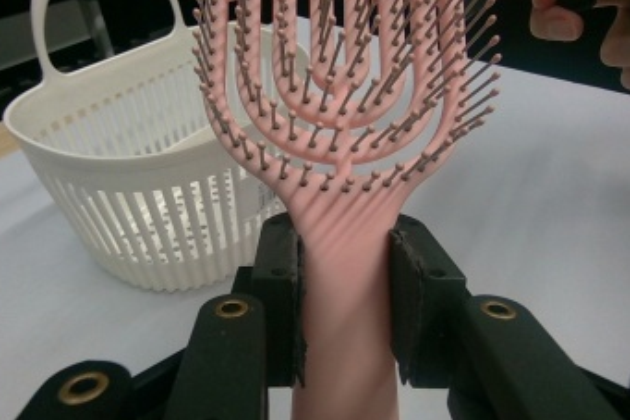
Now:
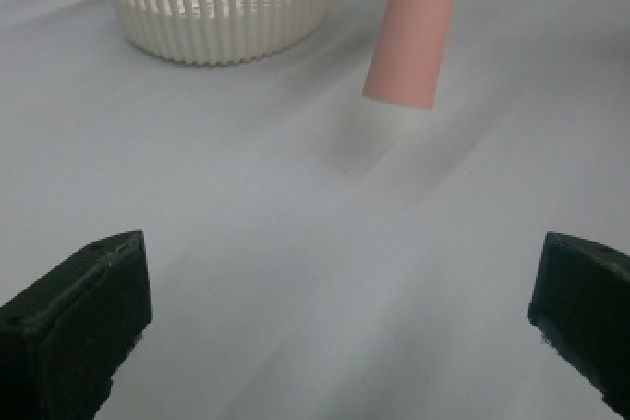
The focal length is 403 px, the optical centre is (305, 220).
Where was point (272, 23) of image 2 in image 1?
[243, 248]
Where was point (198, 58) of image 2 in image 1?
[168, 287]
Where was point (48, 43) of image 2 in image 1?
[12, 267]
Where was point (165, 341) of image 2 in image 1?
out of view
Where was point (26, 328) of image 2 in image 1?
on the gripper
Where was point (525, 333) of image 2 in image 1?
out of view
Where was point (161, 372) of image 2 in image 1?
out of view
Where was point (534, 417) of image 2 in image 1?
out of view
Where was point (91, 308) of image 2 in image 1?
on the gripper
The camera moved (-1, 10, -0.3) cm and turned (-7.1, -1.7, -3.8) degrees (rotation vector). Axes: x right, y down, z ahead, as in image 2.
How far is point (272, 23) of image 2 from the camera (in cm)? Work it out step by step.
Same point in image 1: (243, 248)
Lens distortion: small
Without the rotation = (243, 248) rotated by (7.1, 1.7, 3.8) degrees = (255, 194)
Disparity in y = 194 − 23 = 171 px
Pixels from centre = 194 − 220 = -26 px
Depth = (focal length × move down − pixels from centre × move ahead) / disparity = (403 × 10 − (-26) × (-0.3)) / 171 = (4030 − 7.8) / 171 = 4022.2 / 171 = 23.5 cm
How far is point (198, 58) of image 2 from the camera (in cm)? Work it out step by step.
Same point in image 1: (168, 287)
Lens distortion: small
Without the rotation = (168, 287) rotated by (7.1, 1.7, 3.8) degrees = (180, 228)
Disparity in y = 228 − 58 = 170 px
Pixels from centre = 228 − 220 = 8 px
Depth = (focal length × move down − pixels from centre × move ahead) / disparity = (403 × 10 − 8 × (-0.3)) / 170 = (4030 − (-2.4)) / 170 = 4032.4 / 170 = 23.7 cm
